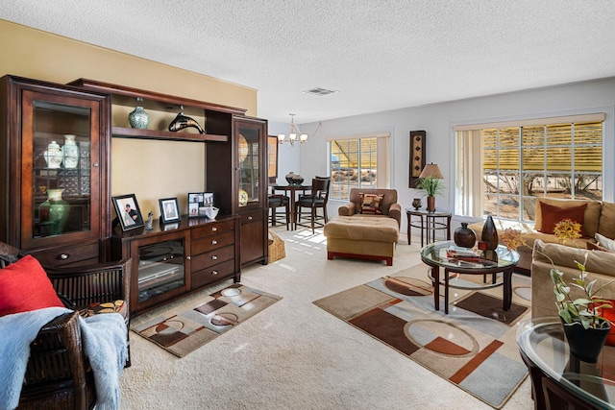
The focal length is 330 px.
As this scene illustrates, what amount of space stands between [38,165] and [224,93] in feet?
7.75

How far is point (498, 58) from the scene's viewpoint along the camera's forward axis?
3277 mm

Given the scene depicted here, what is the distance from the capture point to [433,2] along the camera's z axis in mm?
2213

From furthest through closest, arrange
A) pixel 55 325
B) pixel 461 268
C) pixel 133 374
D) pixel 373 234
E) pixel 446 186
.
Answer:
pixel 446 186
pixel 373 234
pixel 461 268
pixel 133 374
pixel 55 325

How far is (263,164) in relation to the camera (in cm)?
405

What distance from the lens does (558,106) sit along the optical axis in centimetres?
438

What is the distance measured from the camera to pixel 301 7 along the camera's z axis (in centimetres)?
227

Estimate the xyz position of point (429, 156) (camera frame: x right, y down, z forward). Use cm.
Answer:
(216, -86, 583)

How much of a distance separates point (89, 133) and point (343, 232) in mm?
2968

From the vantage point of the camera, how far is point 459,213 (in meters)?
5.58

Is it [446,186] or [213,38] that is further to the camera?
[446,186]

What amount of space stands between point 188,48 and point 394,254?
3560mm

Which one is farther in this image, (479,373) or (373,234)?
(373,234)

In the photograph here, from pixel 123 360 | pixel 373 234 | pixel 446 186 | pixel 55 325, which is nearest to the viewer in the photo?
pixel 55 325

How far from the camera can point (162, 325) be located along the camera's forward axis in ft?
8.68

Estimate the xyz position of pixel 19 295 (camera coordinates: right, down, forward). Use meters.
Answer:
(-1.31, 0.41, 1.50)

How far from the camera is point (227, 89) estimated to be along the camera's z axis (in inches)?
164

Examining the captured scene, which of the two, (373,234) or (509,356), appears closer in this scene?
(509,356)

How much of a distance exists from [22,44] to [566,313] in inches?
152

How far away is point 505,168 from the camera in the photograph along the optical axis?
510 cm

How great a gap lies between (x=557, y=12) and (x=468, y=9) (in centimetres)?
66

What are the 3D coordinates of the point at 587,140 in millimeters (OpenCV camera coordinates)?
(3691, -848, 4316)

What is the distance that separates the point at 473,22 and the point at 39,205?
340 cm
